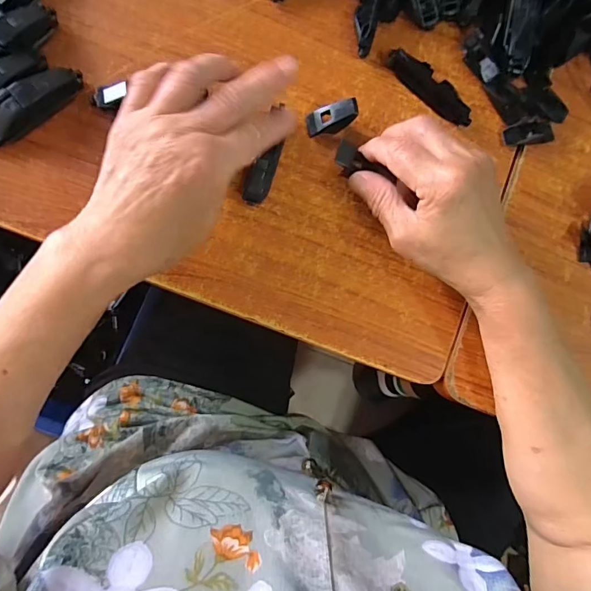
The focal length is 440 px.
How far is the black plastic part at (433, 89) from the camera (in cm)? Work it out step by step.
Opposite edges: (389, 51), (471, 122)
Actual size ~ 8.6 cm
Size in the image = sqrt((471 - 389)**2 + (122 - 51)**2) = 108 px
Distance = focal length * actual size / size in the image = 440 * 8.6 / 108 = 35.0 cm
